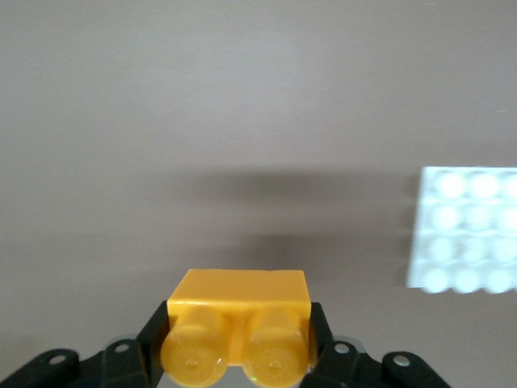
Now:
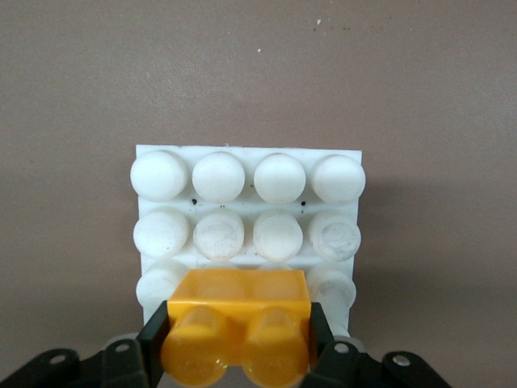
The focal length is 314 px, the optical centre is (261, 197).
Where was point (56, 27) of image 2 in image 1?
[384, 99]
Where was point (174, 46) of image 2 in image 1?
[448, 110]
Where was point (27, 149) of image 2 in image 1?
[355, 169]
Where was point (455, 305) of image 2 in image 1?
out of view
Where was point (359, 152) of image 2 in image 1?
out of view
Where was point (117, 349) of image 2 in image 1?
on the gripper
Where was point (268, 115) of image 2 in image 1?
[496, 149]
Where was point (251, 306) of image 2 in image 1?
moved
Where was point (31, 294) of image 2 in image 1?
[342, 255]
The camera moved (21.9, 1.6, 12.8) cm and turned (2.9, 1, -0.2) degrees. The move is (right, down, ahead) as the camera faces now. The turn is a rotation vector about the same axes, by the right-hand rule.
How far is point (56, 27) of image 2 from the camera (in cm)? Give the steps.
Same point in image 1: (384, 99)
Lens distortion: small
With the camera's turn undone = (384, 99) rotated by (-2.9, -1, 0.2) degrees = (376, 117)
Parallax in x = 376 − 56 = 320 px
Pixels from centre = 376 − 261 = 115 px
Depth = (focal length × move right − pixels from centre × move ahead) ÷ parallax = (314 × 21.9 − 115 × 12.8) ÷ 320 = (6876.6 − 1472) ÷ 320 = 5404.6 ÷ 320 = 16.9 cm
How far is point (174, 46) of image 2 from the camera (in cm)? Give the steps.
Same point in image 1: (448, 110)
Lens distortion: small
With the camera's turn undone = (448, 110) rotated by (-2.9, -1, 0.2) degrees = (439, 128)
Parallax in x = 439 − 174 = 265 px
Pixels from centre = 439 − 261 = 178 px
Depth = (focal length × move right − pixels from centre × move ahead) ÷ parallax = (314 × 21.9 − 178 × 12.8) ÷ 265 = (6876.6 − 2278.4) ÷ 265 = 4598.2 ÷ 265 = 17.4 cm
